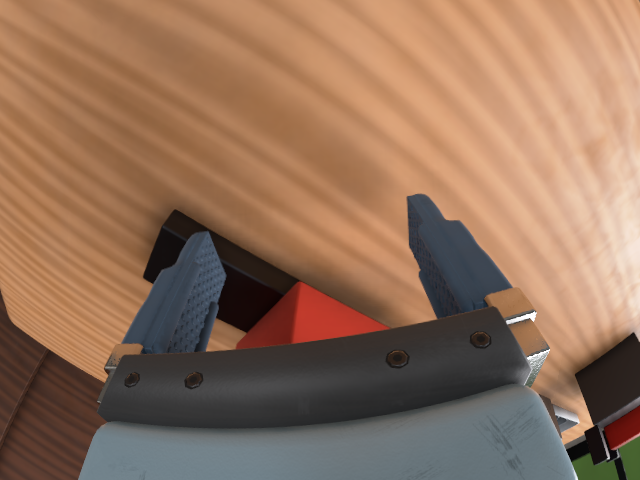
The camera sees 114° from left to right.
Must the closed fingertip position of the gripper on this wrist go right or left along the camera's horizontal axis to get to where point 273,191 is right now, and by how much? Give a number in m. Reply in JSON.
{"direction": "left", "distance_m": 0.021}

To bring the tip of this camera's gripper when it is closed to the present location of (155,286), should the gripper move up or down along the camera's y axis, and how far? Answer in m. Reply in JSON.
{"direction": "down", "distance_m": 0.019}

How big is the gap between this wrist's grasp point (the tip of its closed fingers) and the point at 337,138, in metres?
0.052

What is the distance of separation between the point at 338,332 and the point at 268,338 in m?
0.041

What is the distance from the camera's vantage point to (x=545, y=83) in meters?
0.124

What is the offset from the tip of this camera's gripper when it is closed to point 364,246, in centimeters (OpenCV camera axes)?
(3.2, 0.5, 4.1)

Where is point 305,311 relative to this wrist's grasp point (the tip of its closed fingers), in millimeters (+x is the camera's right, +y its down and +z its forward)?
(-3, 40, 18)

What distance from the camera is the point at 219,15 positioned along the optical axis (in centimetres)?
11.8

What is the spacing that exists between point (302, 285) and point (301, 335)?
0.113 ft

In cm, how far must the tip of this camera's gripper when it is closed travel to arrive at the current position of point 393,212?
5.5

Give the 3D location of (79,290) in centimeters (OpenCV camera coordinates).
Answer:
(-23.2, 4.9, 24.6)

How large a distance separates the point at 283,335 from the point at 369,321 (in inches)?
2.50

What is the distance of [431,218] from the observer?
12.1 centimetres

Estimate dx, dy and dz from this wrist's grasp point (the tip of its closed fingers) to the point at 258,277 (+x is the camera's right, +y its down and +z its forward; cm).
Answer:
(-3.2, 2.4, 3.7)

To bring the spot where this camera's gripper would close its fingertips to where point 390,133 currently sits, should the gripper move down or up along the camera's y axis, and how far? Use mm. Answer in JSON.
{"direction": "up", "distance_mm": 52}

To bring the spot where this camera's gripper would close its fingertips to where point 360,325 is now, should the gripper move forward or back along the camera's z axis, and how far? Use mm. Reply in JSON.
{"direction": "forward", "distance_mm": 38}

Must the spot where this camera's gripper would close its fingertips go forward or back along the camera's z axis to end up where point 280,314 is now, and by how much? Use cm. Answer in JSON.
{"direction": "forward", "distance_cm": 2.9}

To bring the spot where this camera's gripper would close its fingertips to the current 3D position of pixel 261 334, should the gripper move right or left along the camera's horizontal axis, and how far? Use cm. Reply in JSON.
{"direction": "left", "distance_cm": 3.2}

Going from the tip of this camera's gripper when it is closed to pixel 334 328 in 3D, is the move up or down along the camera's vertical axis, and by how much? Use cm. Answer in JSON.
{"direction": "down", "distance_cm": 5.1}

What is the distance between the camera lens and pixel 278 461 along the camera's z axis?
43 millimetres
